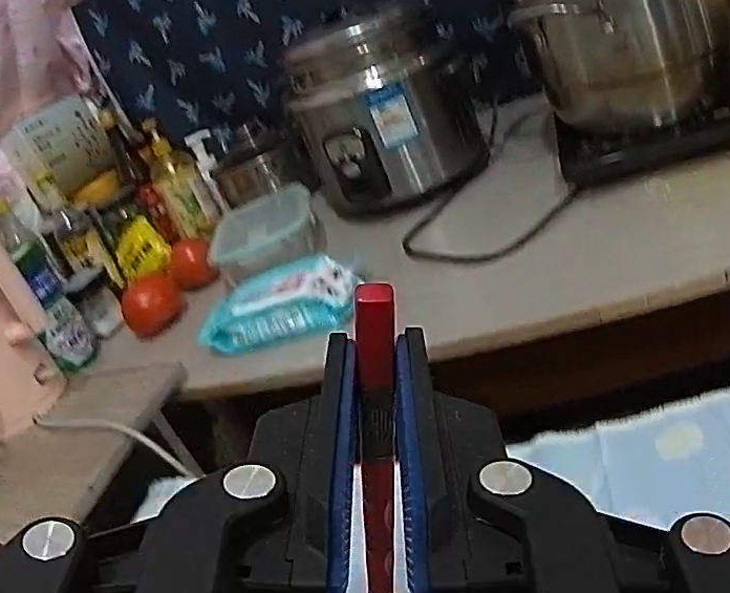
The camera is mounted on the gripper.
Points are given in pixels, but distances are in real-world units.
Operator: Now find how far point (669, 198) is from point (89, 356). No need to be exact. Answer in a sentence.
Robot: They're about 766 millimeters apart.
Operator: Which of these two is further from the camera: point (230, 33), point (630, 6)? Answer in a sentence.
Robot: Point (230, 33) is more distant.
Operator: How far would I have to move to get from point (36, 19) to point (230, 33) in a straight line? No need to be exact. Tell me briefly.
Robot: Around 376 millimeters, point to point.
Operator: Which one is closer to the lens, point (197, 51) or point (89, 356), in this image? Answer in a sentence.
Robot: The nearer one is point (89, 356).
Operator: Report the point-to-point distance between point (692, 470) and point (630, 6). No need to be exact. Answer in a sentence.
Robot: The distance is about 462 millimeters.
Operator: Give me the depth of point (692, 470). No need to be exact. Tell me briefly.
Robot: Looks like 373 millimeters.
